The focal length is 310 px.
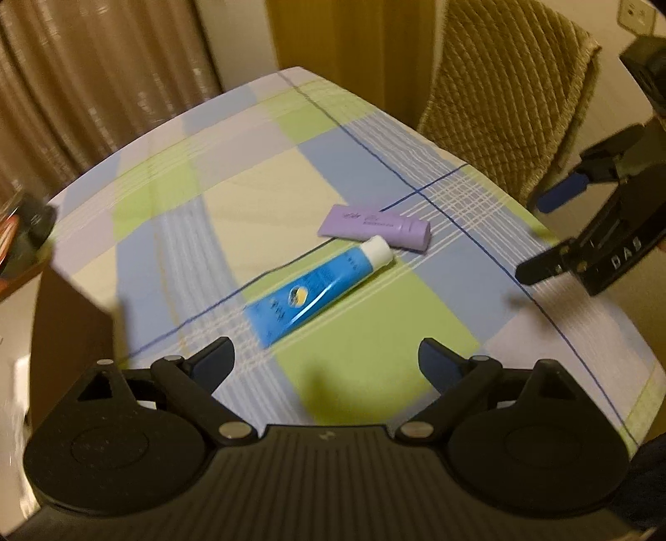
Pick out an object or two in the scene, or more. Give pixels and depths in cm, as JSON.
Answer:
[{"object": "quilted tan cover", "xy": [508, 92], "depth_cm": 57.2}, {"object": "white cap", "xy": [377, 253], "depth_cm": 26.7}, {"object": "purple tube", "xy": [375, 227], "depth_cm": 29.2}, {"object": "brown box", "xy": [71, 325], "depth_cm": 21.3}]

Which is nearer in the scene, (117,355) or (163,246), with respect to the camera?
(117,355)

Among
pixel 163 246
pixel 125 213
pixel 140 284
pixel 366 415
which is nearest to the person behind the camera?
pixel 366 415

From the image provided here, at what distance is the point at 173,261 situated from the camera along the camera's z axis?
1.067 feet

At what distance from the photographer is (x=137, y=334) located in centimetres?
27.8

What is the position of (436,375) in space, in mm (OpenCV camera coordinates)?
(44, 44, 114)

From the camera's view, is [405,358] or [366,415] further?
[405,358]

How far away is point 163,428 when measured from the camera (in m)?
0.054

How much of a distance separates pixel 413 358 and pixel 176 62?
1500 millimetres

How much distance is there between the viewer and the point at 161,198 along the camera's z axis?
391 mm

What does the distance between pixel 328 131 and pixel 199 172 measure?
0.199 m

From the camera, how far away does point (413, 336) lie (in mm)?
249

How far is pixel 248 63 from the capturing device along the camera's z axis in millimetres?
786

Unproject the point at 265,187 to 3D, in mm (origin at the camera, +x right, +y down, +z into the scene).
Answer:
(-76, -98, 372)

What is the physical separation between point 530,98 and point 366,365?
2.319ft

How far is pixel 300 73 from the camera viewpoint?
563 mm

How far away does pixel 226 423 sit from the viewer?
0.062 metres

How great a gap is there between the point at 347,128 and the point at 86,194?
1.588 ft
